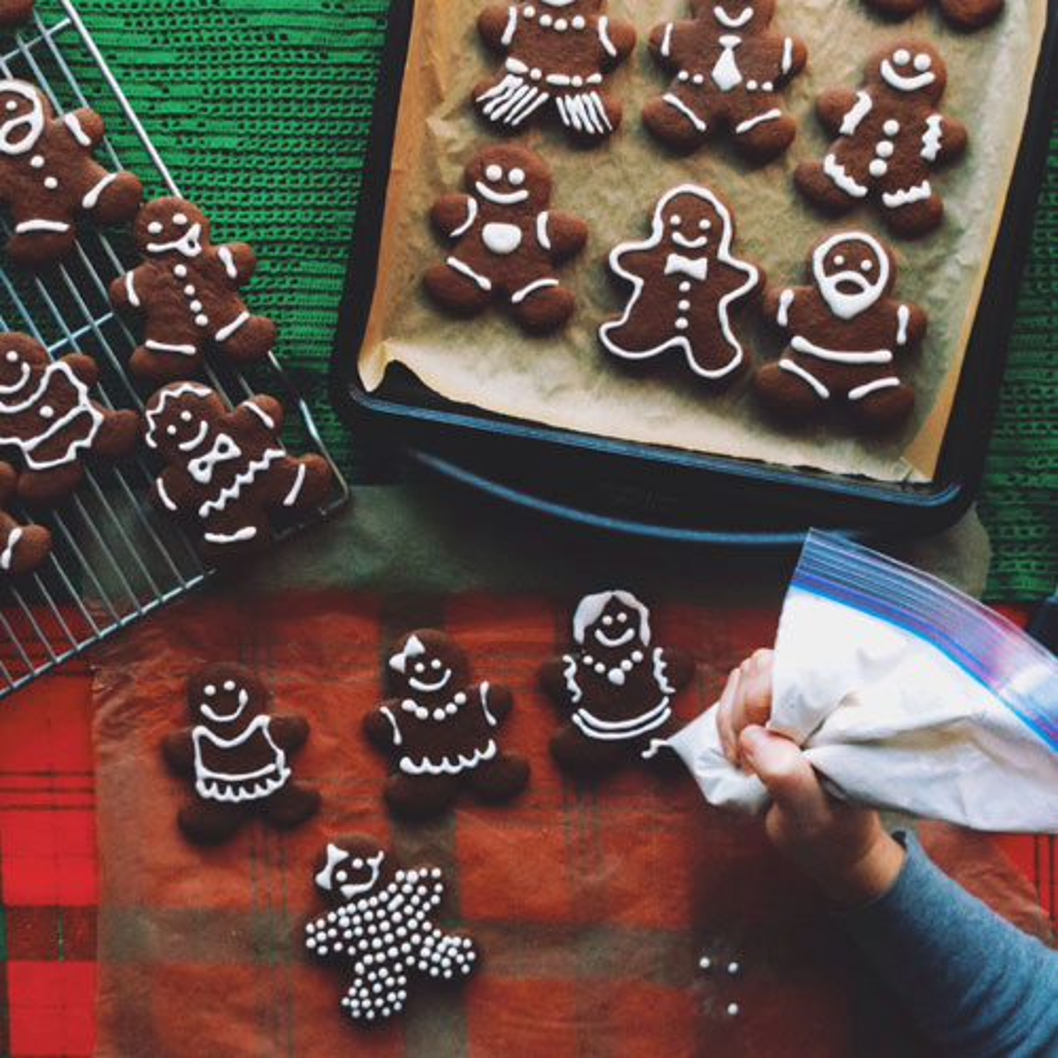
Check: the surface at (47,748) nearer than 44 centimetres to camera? No.
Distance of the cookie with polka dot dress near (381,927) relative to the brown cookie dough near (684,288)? About 34.3 centimetres.
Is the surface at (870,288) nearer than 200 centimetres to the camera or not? Yes.
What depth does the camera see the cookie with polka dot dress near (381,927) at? About 90.2 centimetres.
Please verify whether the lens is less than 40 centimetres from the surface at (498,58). No.
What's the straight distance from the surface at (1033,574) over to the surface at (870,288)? About 16.4 centimetres.
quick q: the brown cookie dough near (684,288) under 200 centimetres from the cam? Yes.
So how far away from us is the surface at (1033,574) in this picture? About 91.0 centimetres.
